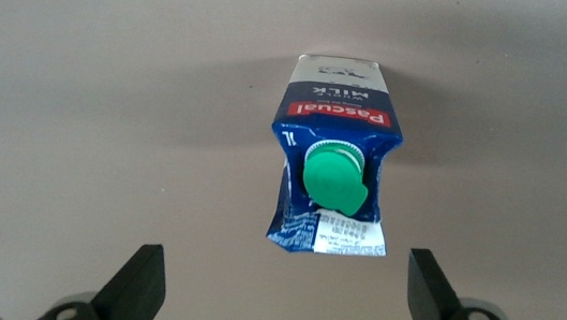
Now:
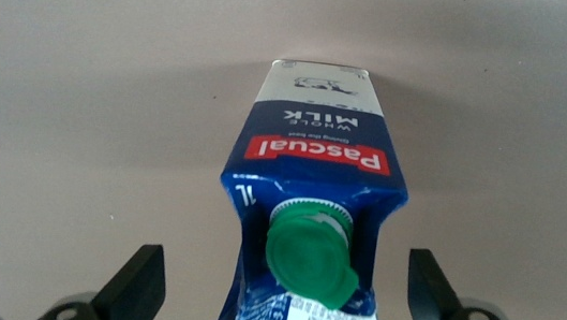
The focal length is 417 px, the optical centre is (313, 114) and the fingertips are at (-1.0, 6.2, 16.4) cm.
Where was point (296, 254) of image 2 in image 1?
[324, 177]
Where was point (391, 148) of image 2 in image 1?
[392, 112]
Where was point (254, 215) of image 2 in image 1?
[295, 153]
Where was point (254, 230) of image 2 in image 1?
[295, 163]
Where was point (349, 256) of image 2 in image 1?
[361, 177]
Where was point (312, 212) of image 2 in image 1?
[335, 149]
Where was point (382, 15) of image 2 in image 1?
[389, 17]
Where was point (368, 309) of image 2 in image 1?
[374, 219]
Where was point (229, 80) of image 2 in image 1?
[263, 71]
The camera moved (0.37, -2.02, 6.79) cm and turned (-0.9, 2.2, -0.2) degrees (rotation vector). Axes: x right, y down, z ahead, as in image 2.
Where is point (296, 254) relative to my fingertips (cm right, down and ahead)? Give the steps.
In image 1: (324, 177)
Lens distortion: small
With the camera's turn undone = (324, 177) rotated by (0.9, -2.2, 0.2) degrees = (308, 170)
Disparity in y = 170 - 254 = -84 px
Pixels from centre = 170 - 114 = 56 px
Depth = (focal length * move down - pixels from centre * move ahead) / disparity = (417 * (-2.02) - 56 * 6.79) / (-84) = (-842.34 - 380.24) / (-84) = -1222.58 / (-84) = 14.6 cm
Right of the camera = (x - centre x) * depth / focal length = (296 - 313) * 14.6 / 417 = -0.6 cm
Down from the camera = (y - centre y) * depth / focal length = (254 - 114) * 14.6 / 417 = 4.9 cm
From the fingertips = (right, down, depth) - fingertips = (-0.6, 4.9, 14.6) - (-1.0, 6.2, 16.4) = (0.4, -1.3, -1.8) cm
If I closed now, would that point be between the fingertips? maybe
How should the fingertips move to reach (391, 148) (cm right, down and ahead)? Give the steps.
In image 1: (392, 112)
Lens distortion: small
With the camera's turn undone = (392, 112) rotated by (0.9, -2.2, 0.2) degrees = (376, 106)
Disparity in y = 106 - 148 = -42 px
Pixels from centre = 106 - 114 = -8 px
Depth = (focal length * move down - pixels from centre * move ahead) / disparity = (417 * (-2.02) - (-8) * 6.79) / (-42) = (-842.34 - (-54.32)) / (-42) = -788.02 / (-42) = 18.8 cm
Right of the camera = (x - centre x) * depth / focal length = (391 - 313) * 18.8 / 417 = 3.5 cm
Down from the camera = (y - centre y) * depth / focal length = (148 - 114) * 18.8 / 417 = 1.5 cm
From the fingertips = (right, down, depth) - fingertips = (3.5, 1.5, 18.8) - (-1.0, 6.2, 16.4) = (4.5, -4.7, 2.4) cm
If I closed now, would that point be between the fingertips? no
